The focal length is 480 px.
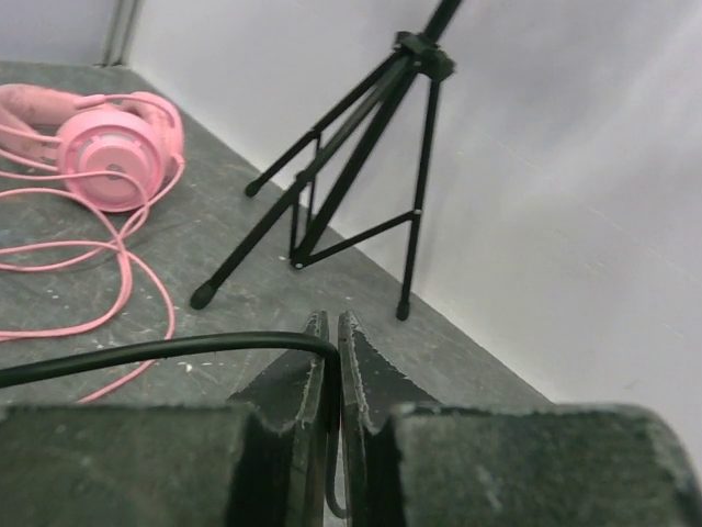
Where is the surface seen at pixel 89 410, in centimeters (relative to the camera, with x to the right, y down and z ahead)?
(-1.9, 1.1, 3.3)

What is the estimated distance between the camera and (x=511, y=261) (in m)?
0.660

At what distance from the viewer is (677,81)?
0.531 meters

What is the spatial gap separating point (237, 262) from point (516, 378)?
43.1 centimetres

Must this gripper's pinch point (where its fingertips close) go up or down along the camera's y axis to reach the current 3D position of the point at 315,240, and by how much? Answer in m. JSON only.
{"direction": "up", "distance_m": 0.044}

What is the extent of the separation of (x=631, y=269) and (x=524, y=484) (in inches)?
26.17

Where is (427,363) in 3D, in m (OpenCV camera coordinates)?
(0.093, 0.123, 0.582)

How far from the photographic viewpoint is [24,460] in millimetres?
31

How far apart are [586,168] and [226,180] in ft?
1.569

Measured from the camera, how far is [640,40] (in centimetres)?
53.5

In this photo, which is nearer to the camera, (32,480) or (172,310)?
(32,480)

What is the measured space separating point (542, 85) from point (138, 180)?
1.586 feet

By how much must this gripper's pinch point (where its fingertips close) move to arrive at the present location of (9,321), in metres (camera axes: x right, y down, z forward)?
(-0.253, 0.026, 0.200)

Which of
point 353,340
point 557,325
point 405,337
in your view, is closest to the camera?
point 353,340

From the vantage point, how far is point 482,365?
2.116 feet

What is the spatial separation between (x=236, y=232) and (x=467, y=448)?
58.2 cm

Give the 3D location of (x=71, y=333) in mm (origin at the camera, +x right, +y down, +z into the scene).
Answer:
(-219, 55, 364)

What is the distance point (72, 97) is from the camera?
21.45 inches

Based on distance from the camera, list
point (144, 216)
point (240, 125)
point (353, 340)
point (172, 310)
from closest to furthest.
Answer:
point (353, 340)
point (172, 310)
point (144, 216)
point (240, 125)

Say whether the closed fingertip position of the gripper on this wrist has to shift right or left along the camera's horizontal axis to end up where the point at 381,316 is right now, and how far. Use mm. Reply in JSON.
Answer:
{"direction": "right", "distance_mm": 44}

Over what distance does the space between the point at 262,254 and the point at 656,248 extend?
0.482 metres

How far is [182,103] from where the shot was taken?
2.645 ft

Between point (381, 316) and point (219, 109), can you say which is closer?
point (381, 316)

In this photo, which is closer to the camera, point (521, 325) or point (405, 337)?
point (405, 337)

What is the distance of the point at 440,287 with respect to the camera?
2.342ft

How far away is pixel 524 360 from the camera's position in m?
0.685

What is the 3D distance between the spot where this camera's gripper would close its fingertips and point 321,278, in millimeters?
460
